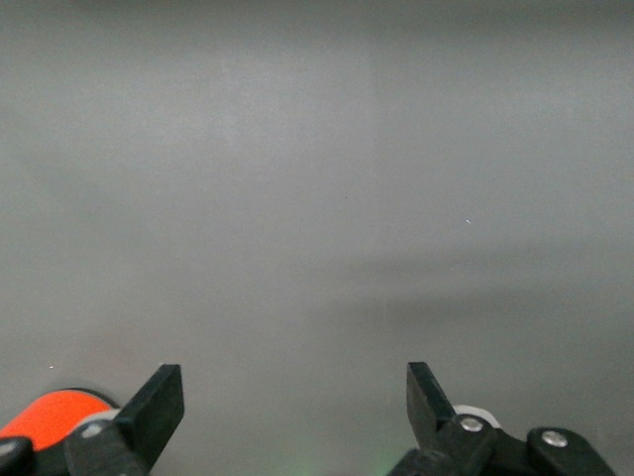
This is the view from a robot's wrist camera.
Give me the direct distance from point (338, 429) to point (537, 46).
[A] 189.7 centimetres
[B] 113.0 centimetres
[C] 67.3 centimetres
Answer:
C
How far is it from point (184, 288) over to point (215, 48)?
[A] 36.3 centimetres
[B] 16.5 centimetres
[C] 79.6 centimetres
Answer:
A
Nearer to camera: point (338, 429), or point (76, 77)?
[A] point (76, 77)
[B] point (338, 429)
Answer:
A
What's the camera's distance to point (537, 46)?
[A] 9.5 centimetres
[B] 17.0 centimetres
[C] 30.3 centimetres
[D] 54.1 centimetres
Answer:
D
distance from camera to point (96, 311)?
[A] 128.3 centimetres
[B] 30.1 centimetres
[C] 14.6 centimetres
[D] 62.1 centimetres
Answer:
D
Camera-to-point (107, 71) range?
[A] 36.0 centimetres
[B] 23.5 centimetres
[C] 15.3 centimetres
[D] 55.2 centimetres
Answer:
D
